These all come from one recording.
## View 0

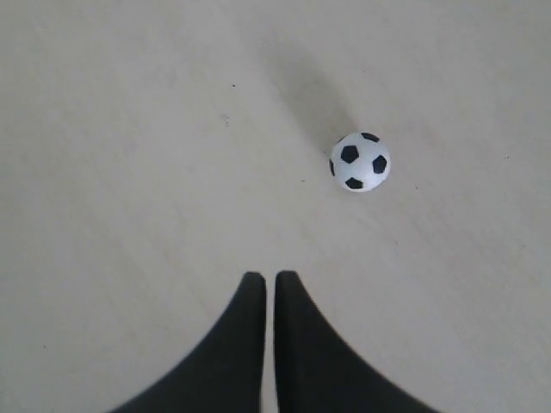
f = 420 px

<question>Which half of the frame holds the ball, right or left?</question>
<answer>right</answer>
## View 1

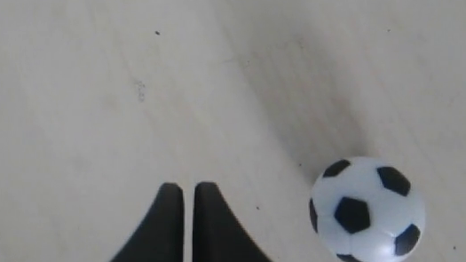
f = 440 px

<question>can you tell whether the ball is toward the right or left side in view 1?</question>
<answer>right</answer>
